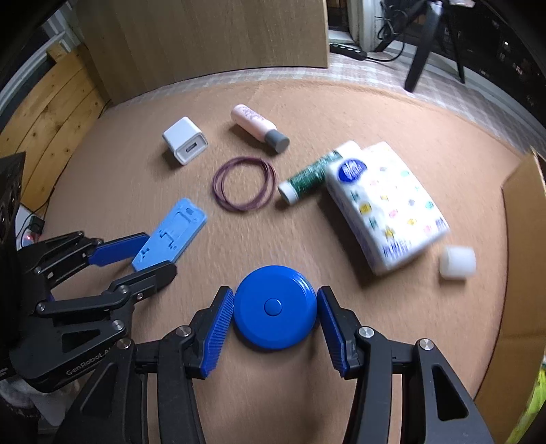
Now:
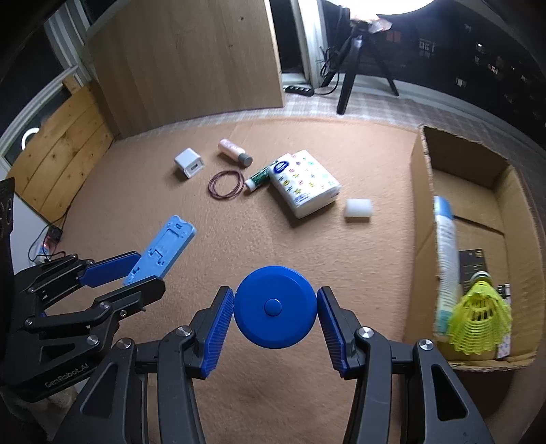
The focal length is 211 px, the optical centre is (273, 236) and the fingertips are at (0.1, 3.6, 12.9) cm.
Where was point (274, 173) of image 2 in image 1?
[339, 181]
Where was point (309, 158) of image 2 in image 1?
[399, 164]
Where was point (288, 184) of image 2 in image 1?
[370, 213]
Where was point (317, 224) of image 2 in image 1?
[401, 286]
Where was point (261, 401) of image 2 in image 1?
out of view
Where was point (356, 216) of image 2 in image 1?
[456, 276]
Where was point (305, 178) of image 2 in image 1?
[400, 205]
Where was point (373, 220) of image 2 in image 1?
[469, 282]
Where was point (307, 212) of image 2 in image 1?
[393, 269]
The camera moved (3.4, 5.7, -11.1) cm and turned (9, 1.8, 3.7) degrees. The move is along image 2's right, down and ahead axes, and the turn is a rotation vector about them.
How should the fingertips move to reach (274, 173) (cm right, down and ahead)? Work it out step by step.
In image 1: (339, 181)
Lens distortion: small
Corrected for the turn = (339, 181) rotated by (-9, -1.8, -3.7) degrees = (328, 212)
Disparity in x = 328 - 274 = 54 px
Pixels from centre = 328 - 273 = 55 px
Depth = (focal length * move right - pixels from centre * move ahead) / disparity = (211 * 3.4 - 55 * (-11.1)) / 54 = (717.4 - (-610.5)) / 54 = 1327.9 / 54 = 24.6 cm
Right of the camera: about 0.1 cm
Down from the camera: about -7.6 cm
From the fingertips = (right, down, depth) - fingertips = (0.1, -7.6, 24.6) - (0.1, 3.6, 12.9) = (0.0, -11.2, 11.7) cm
Would closing now pinch that exact spot? no
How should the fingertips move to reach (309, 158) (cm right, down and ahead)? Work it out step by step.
In image 1: (399, 164)
Lens distortion: too large to triangulate
Estimated depth: about 23.4 cm
Right of the camera: about 4.2 cm
Down from the camera: about -9.1 cm
From the fingertips = (right, down, depth) - fingertips = (4.2, -9.1, 23.4) - (0.1, 3.6, 12.9) = (4.1, -12.7, 10.5) cm
Would closing now pinch that exact spot? no
